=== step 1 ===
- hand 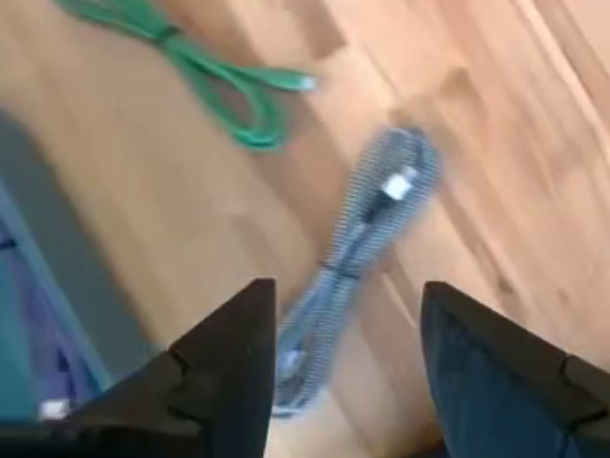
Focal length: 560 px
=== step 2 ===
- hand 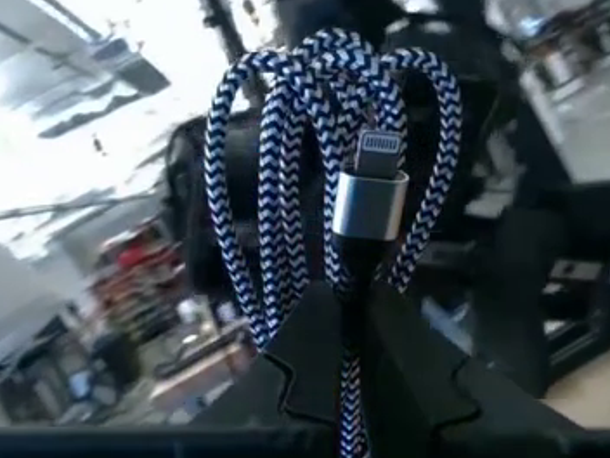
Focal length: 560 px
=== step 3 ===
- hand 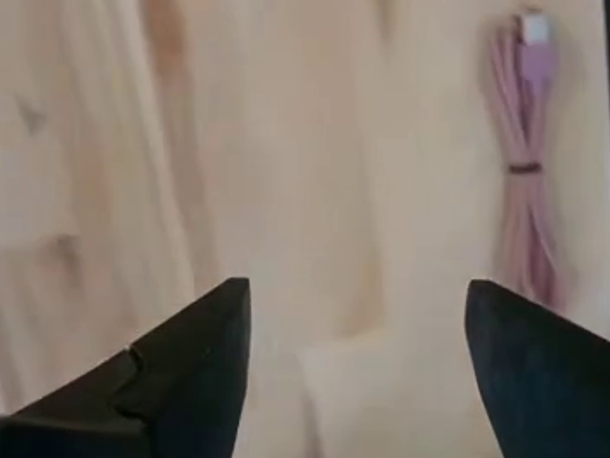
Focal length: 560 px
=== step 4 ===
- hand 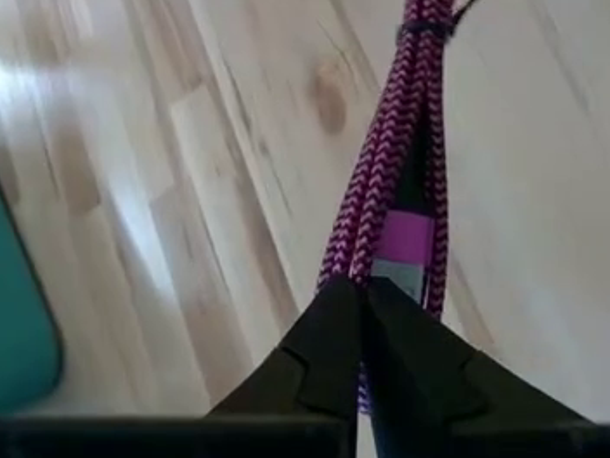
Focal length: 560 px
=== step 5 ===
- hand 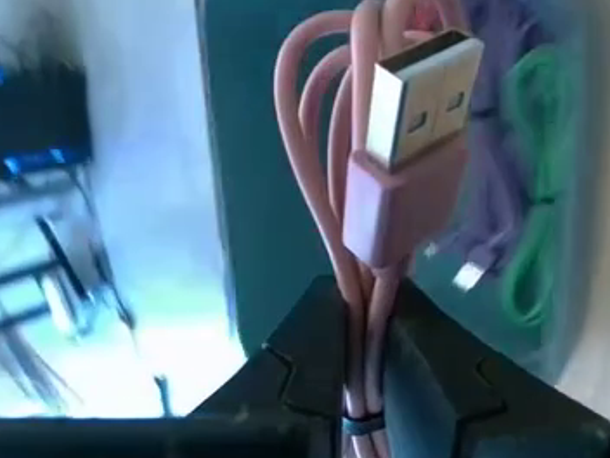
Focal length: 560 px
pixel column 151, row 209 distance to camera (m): 2.543
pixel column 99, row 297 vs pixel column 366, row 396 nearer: pixel column 366, row 396
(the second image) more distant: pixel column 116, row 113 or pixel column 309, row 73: pixel column 116, row 113
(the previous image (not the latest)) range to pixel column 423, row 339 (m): 0.079
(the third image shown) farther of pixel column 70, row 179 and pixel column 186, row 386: pixel column 70, row 179
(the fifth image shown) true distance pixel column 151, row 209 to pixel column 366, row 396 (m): 2.546
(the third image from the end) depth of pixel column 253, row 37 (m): 0.246
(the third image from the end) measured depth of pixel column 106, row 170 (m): 0.237
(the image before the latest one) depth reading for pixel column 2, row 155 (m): 0.477
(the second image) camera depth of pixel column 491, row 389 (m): 0.065
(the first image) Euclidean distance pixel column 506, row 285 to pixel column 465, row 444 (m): 0.217
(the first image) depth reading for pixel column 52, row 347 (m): 0.321
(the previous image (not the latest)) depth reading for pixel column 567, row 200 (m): 0.243
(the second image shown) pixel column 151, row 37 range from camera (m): 4.154
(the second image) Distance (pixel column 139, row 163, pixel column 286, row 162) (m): 4.476
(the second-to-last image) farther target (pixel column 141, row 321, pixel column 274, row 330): pixel column 141, row 321
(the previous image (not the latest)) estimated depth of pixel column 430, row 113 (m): 0.112
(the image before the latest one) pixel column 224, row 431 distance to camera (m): 0.036
